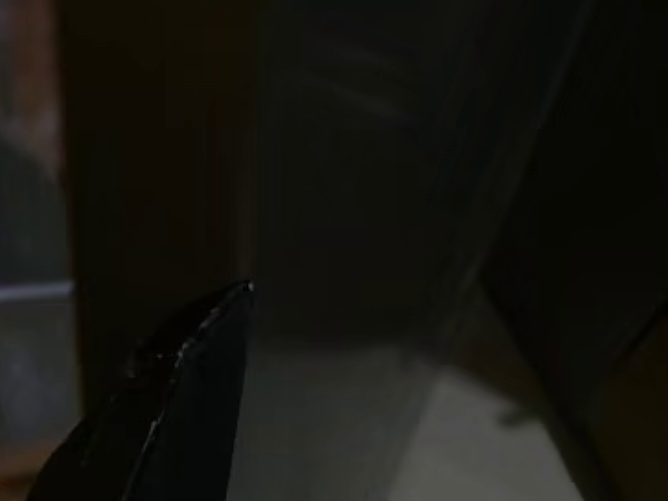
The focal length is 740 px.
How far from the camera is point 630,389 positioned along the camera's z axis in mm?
903

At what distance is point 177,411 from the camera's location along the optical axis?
0.08 meters

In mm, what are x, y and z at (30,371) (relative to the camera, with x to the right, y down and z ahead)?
(-308, 123, 799)

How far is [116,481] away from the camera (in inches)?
2.86

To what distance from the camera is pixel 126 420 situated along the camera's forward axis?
0.08m

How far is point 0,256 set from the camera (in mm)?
778

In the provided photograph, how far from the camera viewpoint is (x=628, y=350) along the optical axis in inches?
36.10

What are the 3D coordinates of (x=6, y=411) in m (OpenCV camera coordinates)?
(-0.336, 0.166, 0.812)

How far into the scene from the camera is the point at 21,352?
78.9cm

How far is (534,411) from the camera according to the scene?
3.492 ft

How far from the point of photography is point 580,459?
3.320 ft
